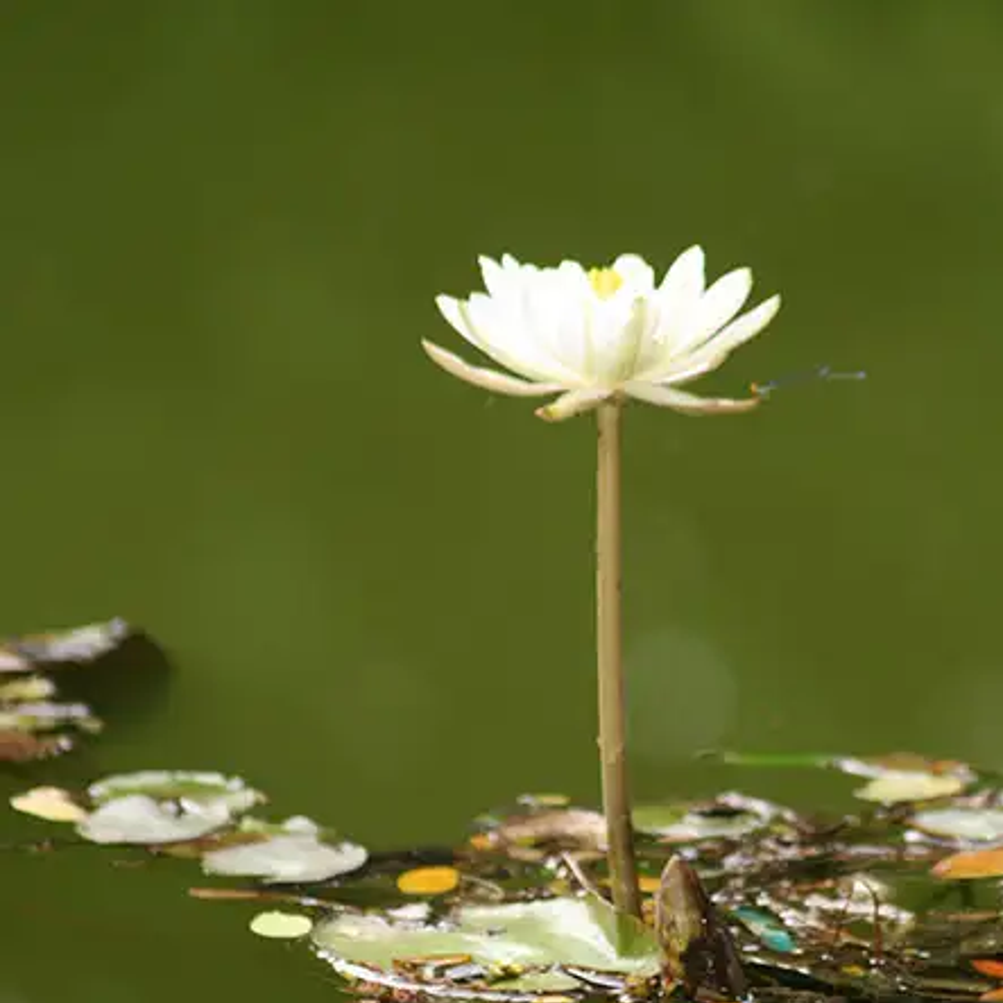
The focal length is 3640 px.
Q: The point at (401, 992) is how far from the point at (687, 938)? [meters]
A: The point at (687, 938) and the point at (401, 992) are 0.1 metres apart.
Q: How far into the scene is the white water lily flower located at (601, 333), counting from the camera? [meters]
A: The camera is separated from the white water lily flower located at (601, 333) by 1.2 metres.
Q: How long would a straight line from the white water lily flower located at (601, 333) to the point at (195, 958) be? [meters]
A: The estimated distance from the point at (195, 958) to the white water lily flower located at (601, 333) is 0.3 metres.
Q: Which is nearest the camera out of the point at (687, 938) and the point at (546, 777)?
A: Of the point at (687, 938) and the point at (546, 777), nearest the camera position is the point at (687, 938).
